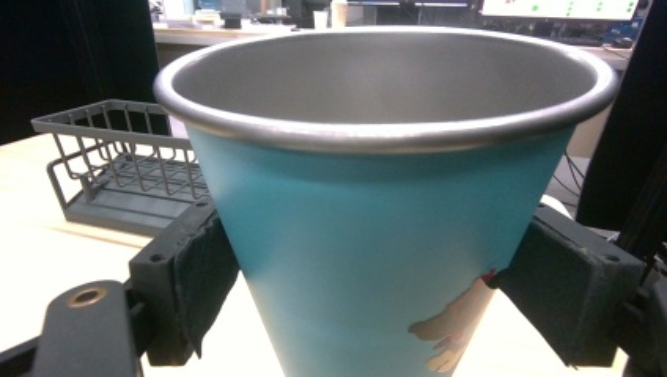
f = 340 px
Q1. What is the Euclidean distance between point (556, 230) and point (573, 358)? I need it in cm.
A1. Around 2.6 centimeters

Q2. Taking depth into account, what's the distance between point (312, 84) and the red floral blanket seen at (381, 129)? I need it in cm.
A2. Not in frame

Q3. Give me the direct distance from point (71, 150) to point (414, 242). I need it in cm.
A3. Around 62.8 centimeters

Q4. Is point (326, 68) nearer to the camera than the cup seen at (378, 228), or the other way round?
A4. The cup seen at (378, 228)

